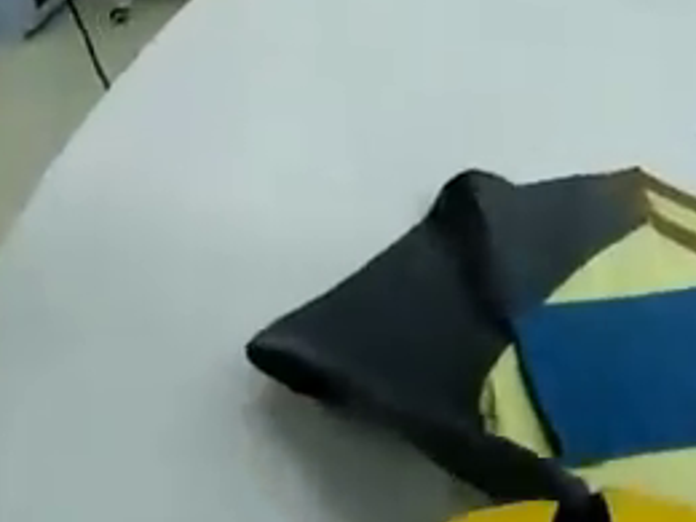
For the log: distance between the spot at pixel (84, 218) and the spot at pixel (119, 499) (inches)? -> 6 in or so.
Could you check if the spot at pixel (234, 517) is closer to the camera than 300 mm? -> yep
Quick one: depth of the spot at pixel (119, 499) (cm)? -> The camera is 22 cm from the spot at pixel (119, 499).
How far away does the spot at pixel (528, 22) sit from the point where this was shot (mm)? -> It's 496 mm away.
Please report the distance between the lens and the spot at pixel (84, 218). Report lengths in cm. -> 32 cm from the camera.
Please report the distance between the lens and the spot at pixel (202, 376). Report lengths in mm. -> About 264 mm from the camera.
